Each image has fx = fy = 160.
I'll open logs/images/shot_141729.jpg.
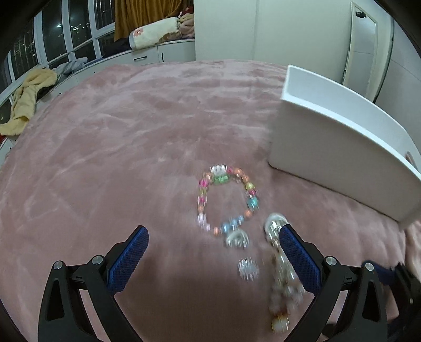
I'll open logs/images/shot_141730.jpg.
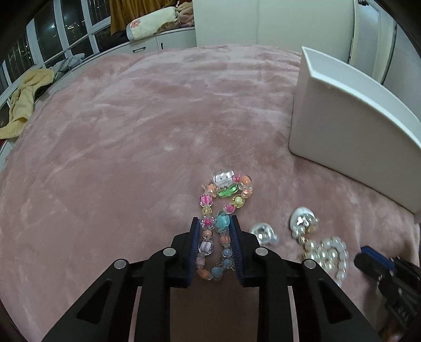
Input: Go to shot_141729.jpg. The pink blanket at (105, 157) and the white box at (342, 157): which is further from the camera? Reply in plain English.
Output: It's the pink blanket.
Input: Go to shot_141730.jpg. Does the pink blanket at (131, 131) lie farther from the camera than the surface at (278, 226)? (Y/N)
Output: Y.
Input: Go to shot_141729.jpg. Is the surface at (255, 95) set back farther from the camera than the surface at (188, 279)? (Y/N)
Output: Y.
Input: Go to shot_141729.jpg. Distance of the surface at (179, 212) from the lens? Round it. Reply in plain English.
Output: That's 16 cm.
